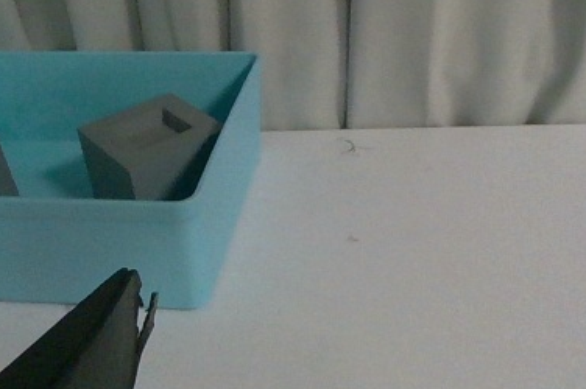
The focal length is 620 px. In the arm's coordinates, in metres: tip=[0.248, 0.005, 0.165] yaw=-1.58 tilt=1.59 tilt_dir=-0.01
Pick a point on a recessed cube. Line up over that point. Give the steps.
Recessed cube: at (148, 150)
Going straight down, the gripper lands: below the picture
Error right in the picture: about -0.145 m
Error up in the picture: about 0.337 m
Picture right, in the arm's axes = (cos(yaw), sin(yaw)) = (cos(-1.58), sin(-1.58)) = (-0.009, -1.000)
Picture up, in the arm's axes = (-sin(yaw), cos(yaw)) = (1.000, -0.009)
Move = error right * picture right + error up * picture up = -0.145 * (-0.009, -1.000) + 0.337 * (1.000, -0.009) = (0.338, 0.142) m
Target = tip + move = (0.248, 0.005) + (0.338, 0.142) = (0.586, 0.147) m
Distance to move = sqrt(0.338^2 + 0.142^2) = 0.367 m
Lined up to begin with (within 0.02 m)? 0.367 >= 0.02, so no
